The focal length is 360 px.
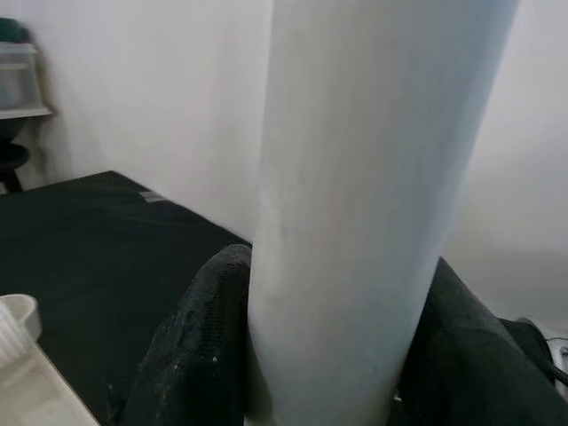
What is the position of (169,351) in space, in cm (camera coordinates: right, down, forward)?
(-1.9, 2.2, 5.9)

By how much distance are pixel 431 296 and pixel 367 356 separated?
0.017 m

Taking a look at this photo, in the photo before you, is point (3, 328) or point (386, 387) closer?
point (386, 387)

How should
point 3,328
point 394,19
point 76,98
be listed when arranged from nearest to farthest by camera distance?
point 394,19, point 3,328, point 76,98

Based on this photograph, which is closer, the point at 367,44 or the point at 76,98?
the point at 367,44

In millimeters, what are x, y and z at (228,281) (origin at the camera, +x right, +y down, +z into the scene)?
(-12, 14, 72)

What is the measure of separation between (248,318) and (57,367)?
324 mm

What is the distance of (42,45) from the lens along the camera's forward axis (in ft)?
2.594

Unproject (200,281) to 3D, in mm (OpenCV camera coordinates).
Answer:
(-18, 14, 73)

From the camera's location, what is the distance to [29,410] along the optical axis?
27.5 cm

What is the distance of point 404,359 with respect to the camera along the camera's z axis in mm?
66

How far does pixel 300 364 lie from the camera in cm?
6.1

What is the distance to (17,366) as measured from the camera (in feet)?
0.994

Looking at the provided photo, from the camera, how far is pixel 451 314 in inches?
2.43

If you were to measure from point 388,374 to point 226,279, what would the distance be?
3.5 cm

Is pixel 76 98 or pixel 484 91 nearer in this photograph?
pixel 484 91

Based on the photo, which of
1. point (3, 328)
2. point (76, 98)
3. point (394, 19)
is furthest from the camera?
point (76, 98)

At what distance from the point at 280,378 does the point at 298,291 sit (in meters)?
0.018

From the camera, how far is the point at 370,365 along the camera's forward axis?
61 mm

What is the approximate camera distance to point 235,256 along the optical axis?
0.269 ft

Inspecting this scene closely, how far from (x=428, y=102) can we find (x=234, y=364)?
0.173 ft

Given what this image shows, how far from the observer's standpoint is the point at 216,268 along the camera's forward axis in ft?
0.251
